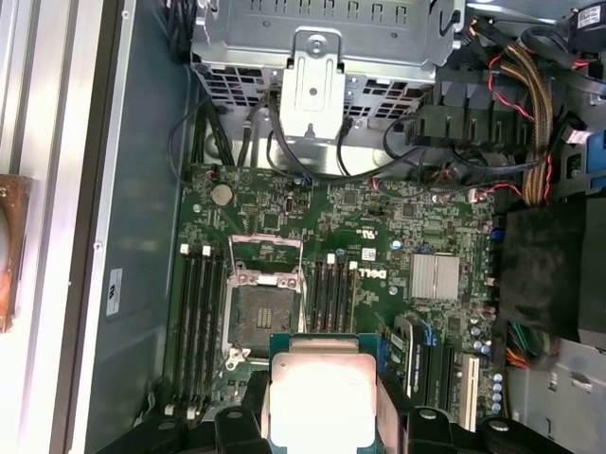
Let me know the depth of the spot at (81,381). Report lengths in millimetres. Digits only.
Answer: 206
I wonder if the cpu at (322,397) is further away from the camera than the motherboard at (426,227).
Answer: No
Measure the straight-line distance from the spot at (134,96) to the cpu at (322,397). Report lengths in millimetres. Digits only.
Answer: 207
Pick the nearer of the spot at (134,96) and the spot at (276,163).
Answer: spot at (134,96)
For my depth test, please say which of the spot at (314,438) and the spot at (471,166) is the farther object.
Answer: spot at (471,166)
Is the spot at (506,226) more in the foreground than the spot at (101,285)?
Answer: No
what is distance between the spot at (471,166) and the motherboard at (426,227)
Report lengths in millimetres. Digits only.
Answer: 83
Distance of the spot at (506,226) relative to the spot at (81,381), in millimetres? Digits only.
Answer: 346
